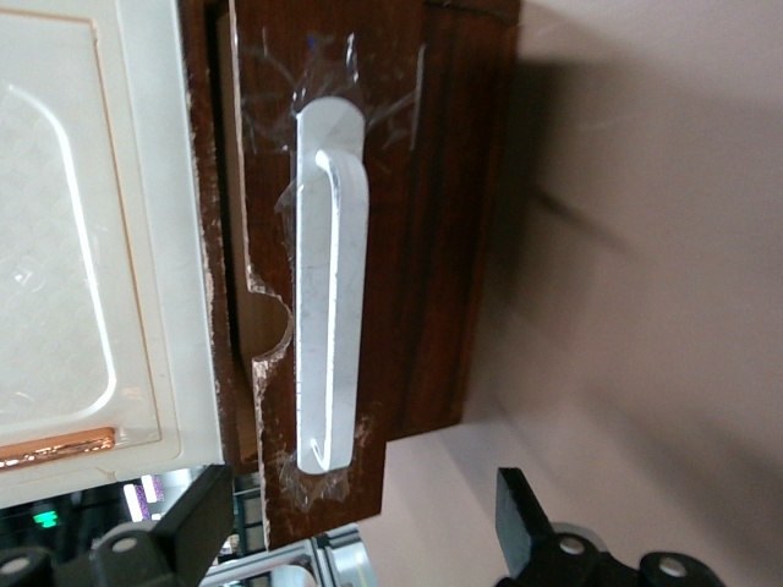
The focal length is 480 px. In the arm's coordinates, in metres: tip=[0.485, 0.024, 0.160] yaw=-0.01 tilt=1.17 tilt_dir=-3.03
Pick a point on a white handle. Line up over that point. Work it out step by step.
White handle: at (333, 207)
Going straight down, the gripper lands at: (686, 367)
Offset right in the picture ≈ -0.057 m
Offset up in the picture ≈ 0.079 m
Picture right, in the arm's axes = (cos(yaw), sin(yaw)) = (cos(-0.01), sin(-0.01)) = (1.000, -0.010)
Picture up, in the arm's axes = (-sin(yaw), cos(yaw)) = (0.010, 1.000)
Move = offset right × picture right + offset up × picture up = -0.057 × (1.000, -0.010) + 0.079 × (0.010, 1.000) = (-0.056, 0.080) m
Target = tip + move = (0.485, 0.024) + (-0.056, 0.080) = (0.429, 0.104) m
Length of the move = √((-0.056)² + 0.080²) = 0.098 m
Lined up before the move (within 0.02 m)? 0.098 ≥ 0.02, so no
